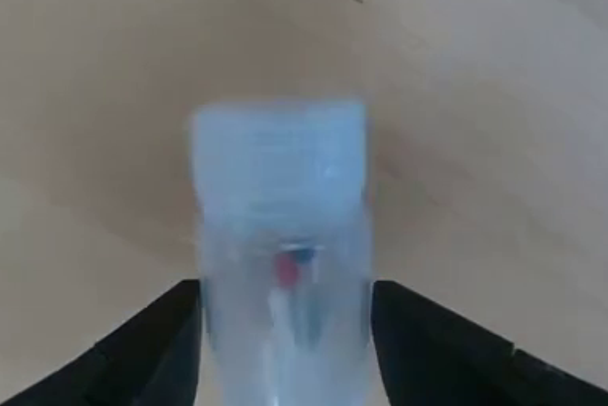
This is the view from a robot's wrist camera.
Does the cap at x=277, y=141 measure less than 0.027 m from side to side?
no
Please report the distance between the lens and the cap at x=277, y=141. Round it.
11 cm or so.
